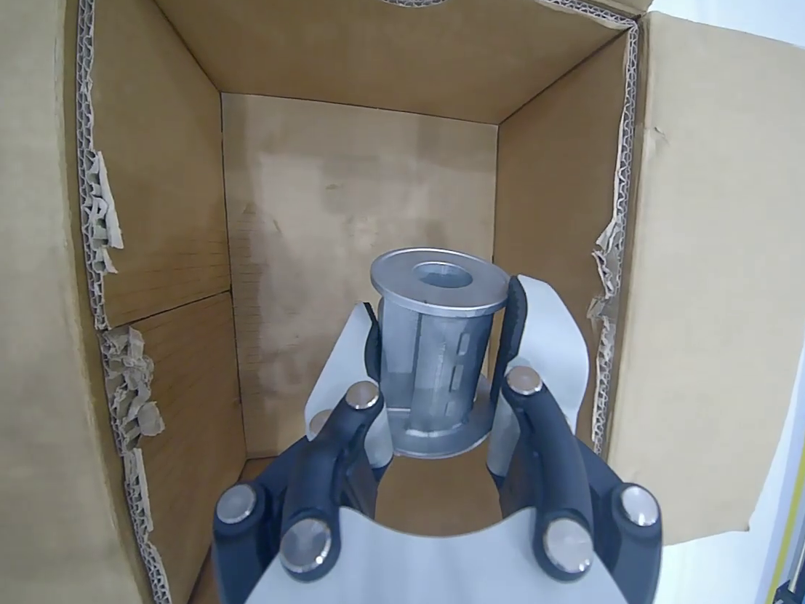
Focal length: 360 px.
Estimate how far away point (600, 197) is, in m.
0.20
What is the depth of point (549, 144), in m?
0.24
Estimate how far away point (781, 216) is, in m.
0.19
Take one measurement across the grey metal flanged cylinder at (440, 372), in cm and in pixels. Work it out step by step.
Physical size ≈ 6.9 cm
Edge pixels: (440, 249), (440, 458)
Apparent size = 458 - 249 = 209 px
